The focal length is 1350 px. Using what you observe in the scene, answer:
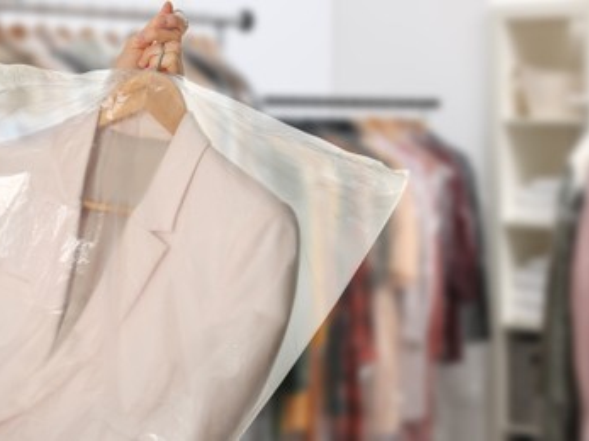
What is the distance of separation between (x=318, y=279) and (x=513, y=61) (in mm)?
2892

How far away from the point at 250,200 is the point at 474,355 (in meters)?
2.99

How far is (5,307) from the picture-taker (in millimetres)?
1008

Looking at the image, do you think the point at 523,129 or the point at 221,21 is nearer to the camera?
the point at 221,21

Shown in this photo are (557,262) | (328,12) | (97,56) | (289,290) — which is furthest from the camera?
(328,12)

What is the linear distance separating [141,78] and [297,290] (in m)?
0.21

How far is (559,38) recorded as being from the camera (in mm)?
3855

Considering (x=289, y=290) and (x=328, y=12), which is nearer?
(x=289, y=290)

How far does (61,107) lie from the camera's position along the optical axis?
1055mm

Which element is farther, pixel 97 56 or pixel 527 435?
pixel 527 435

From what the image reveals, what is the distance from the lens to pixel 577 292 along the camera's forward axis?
3.29 m

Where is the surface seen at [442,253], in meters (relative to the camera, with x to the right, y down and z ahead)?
(0.39, 0.09, 3.61)

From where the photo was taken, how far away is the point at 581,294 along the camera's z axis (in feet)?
10.8

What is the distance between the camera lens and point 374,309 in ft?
11.0

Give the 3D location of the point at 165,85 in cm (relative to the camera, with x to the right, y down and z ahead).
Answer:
(-10, -10, 105)

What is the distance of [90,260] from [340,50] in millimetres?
3525

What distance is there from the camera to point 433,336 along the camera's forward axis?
3.59 metres

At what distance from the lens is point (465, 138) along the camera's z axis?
13.9 ft

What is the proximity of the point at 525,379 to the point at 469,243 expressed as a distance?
0.50m

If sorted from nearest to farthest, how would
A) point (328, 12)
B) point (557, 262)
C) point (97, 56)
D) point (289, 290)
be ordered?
point (289, 290) → point (97, 56) → point (557, 262) → point (328, 12)

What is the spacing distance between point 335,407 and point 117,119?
2299 mm

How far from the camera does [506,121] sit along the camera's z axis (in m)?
3.80

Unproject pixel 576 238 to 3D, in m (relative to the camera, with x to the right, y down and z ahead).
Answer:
(0.69, 0.04, 3.30)
